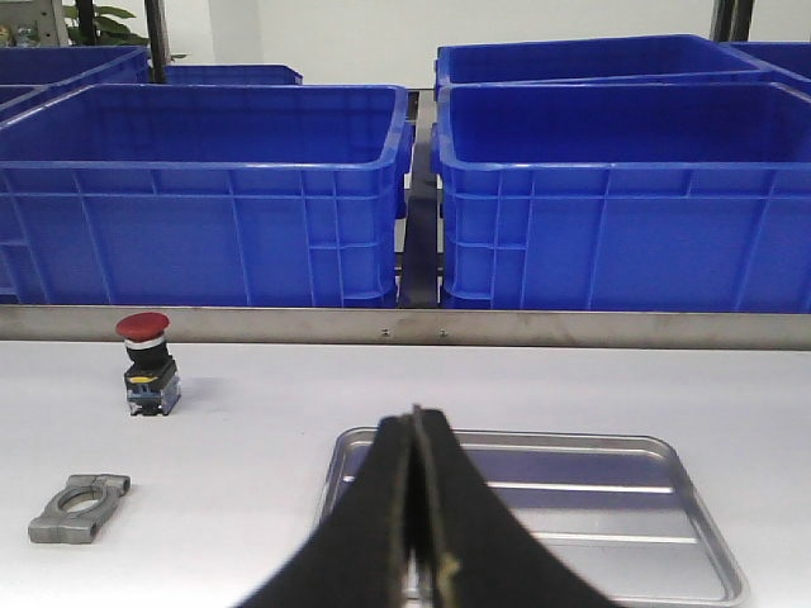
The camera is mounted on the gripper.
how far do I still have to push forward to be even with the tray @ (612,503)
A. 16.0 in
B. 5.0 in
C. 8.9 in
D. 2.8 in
C
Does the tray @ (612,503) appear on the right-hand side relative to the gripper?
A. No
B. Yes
B
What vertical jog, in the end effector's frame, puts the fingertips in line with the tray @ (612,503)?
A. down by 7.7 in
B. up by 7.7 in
A
